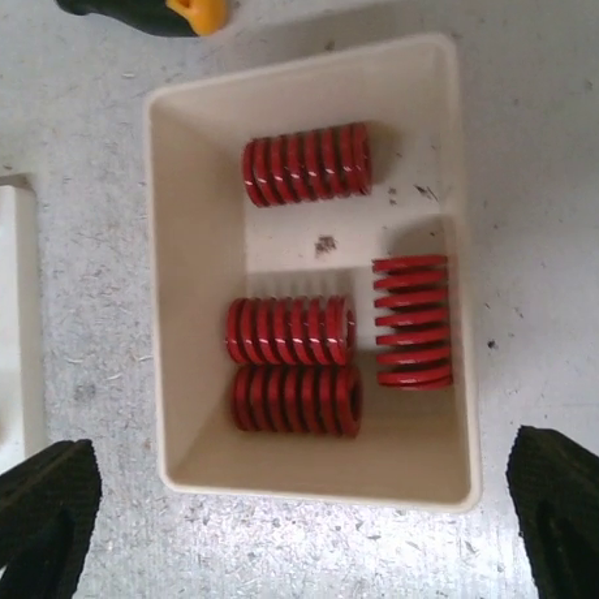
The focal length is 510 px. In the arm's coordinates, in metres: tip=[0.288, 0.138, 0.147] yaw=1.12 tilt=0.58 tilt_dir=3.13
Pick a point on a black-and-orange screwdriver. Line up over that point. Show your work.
Black-and-orange screwdriver: pixel (160, 5)
Where the gripper would land: (372, 380)
Gap right in the picture ≈ -0.094 m
Gap up in the picture ≈ 0.168 m
Picture right, in the arm's axes = (cos(yaw), sin(yaw)) = (cos(1.12), sin(1.12)) = (0.436, 0.900)
Picture up, in the arm's axes = (-sin(yaw), cos(yaw)) = (-0.900, 0.436)
Move = gap right × picture right + gap up × picture up = -0.094 × (0.436, 0.900) + 0.168 × (-0.900, 0.436) = (-0.192, -0.011) m
New position = tip + move = (0.288, 0.138) + (-0.192, -0.011) = (0.096, 0.127) m
Distance to move = √((-0.192)² + (-0.011)²) = 0.192 m
Already lined up (within 0.02 m)? 0.192 ≥ 0.02, so no
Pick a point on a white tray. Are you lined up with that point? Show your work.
White tray: pixel (222, 248)
Where the gripper would land: (372, 380)
Gap right in the picture ≈ -0.065 m
Gap up in the picture ≈ 0.055 m
Picture right, in the arm's axes = (cos(yaw), sin(yaw)) = (cos(1.12), sin(1.12)) = (0.436, 0.900)
Picture up, in the arm's axes = (-sin(yaw), cos(yaw)) = (-0.900, 0.436)
Move = gap right × picture right + gap up × picture up = -0.065 × (0.436, 0.900) + 0.055 × (-0.900, 0.436) = (-0.078, -0.035) m
New position = tip + move = (0.288, 0.138) + (-0.078, -0.035) = (0.210, 0.103) m
Distance to move = √((-0.078)² + (-0.035)²) = 0.085 m
Lined up (within 0.02 m)? 0.085 ≥ 0.02, so no
